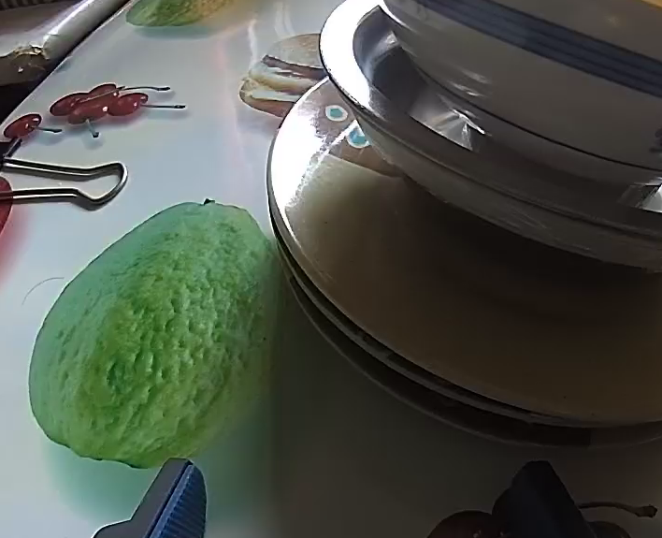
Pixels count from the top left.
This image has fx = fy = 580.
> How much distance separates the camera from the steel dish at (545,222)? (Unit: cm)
9.1 cm
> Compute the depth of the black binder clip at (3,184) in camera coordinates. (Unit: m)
0.201 m
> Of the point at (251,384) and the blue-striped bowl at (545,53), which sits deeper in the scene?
The point at (251,384)
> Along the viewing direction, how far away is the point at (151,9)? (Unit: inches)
11.9 in
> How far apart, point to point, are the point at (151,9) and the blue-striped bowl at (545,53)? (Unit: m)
0.287 m
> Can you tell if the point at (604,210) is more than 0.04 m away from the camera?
Yes
